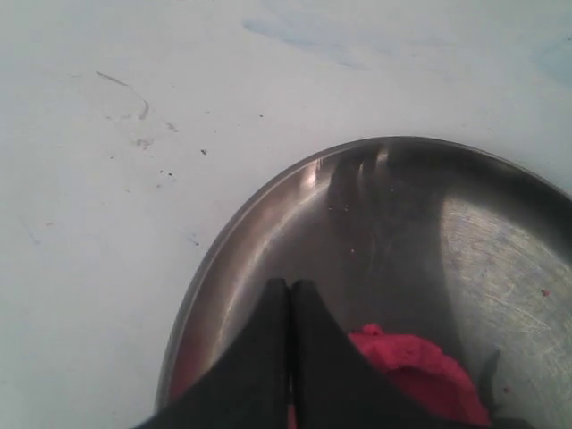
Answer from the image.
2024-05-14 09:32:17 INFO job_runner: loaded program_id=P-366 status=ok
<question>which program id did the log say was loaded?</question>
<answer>P-366</answer>
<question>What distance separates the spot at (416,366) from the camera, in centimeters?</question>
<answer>The depth is 15.5 cm.</answer>
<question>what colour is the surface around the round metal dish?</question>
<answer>mostly white</answer>
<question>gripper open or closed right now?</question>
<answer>looks closed</answer>
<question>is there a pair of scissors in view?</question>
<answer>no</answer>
